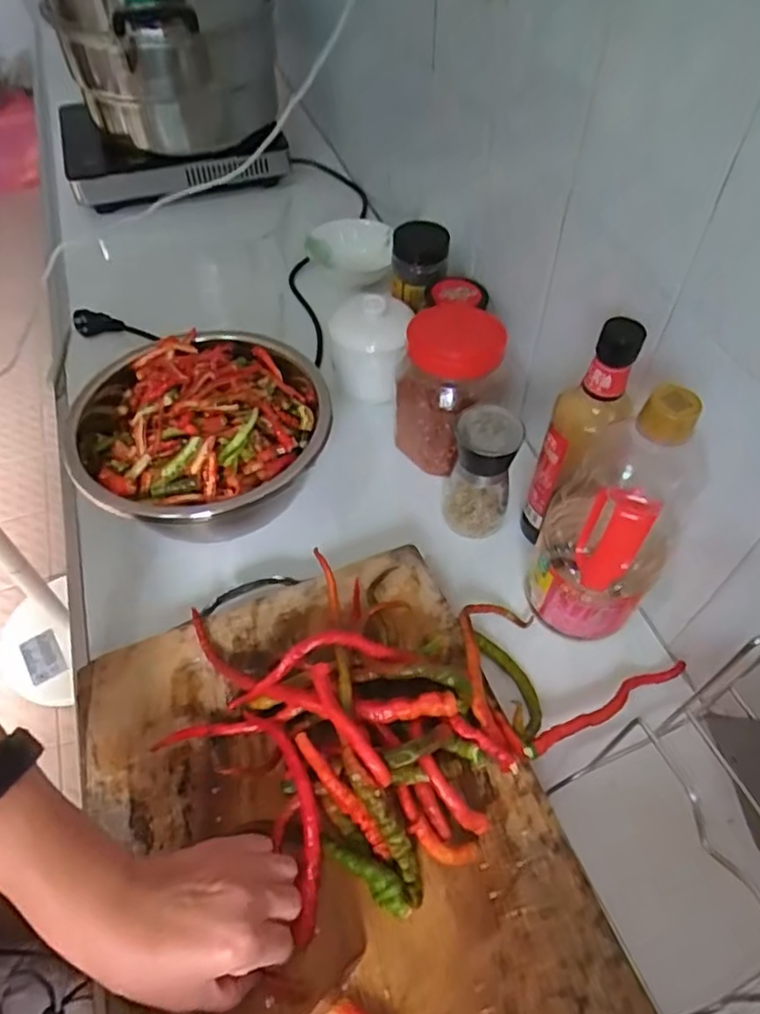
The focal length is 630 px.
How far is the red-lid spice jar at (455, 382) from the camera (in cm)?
65.6
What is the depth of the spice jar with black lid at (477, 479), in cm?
61.0
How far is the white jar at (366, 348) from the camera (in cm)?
71.9
